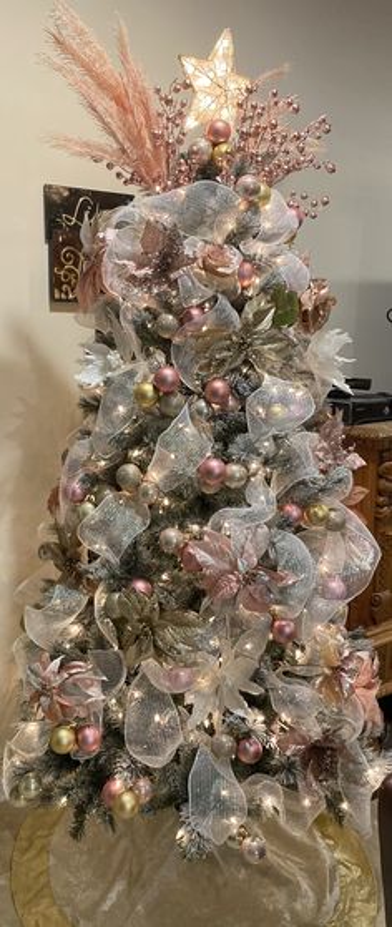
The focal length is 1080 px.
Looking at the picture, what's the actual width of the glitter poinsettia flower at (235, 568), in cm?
24cm.

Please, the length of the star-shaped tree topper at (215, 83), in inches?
10in.

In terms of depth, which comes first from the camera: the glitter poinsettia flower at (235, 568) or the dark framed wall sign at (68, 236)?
The glitter poinsettia flower.

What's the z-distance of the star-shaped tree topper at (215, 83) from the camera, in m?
2.76m.

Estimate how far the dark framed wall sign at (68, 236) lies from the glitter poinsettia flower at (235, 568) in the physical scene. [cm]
142cm.

